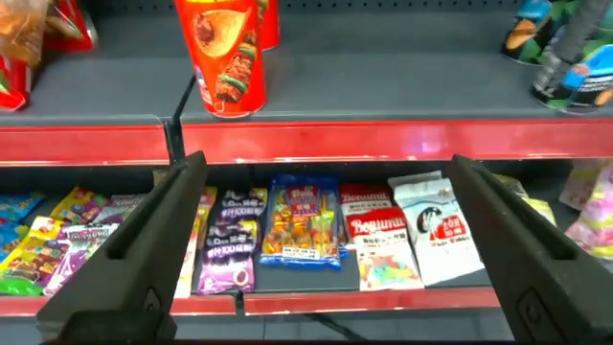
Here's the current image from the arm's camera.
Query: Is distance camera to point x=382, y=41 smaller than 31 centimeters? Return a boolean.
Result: false
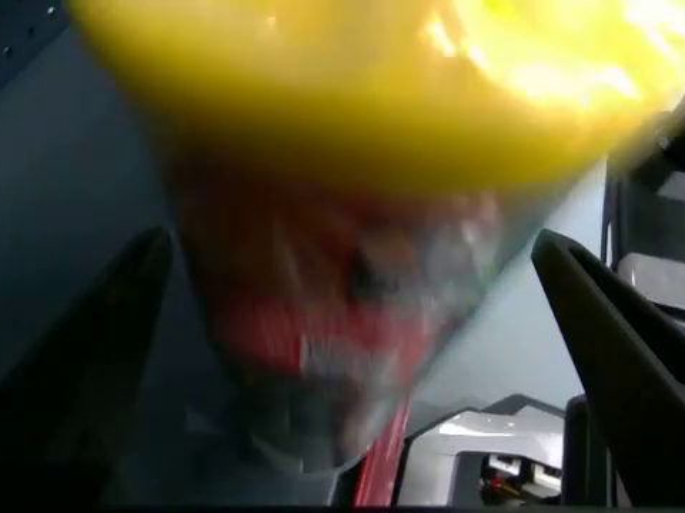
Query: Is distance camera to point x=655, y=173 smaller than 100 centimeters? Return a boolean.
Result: true
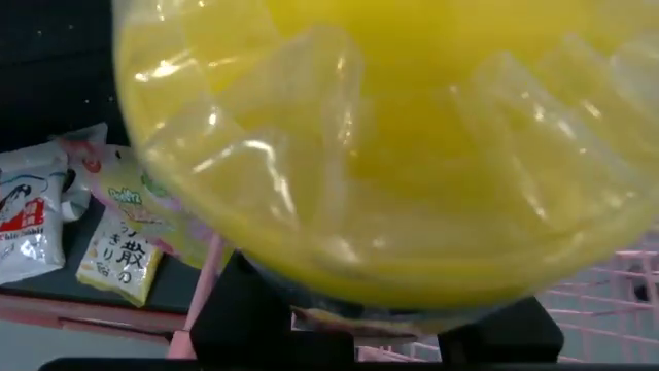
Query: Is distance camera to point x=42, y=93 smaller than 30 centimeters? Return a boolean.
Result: false
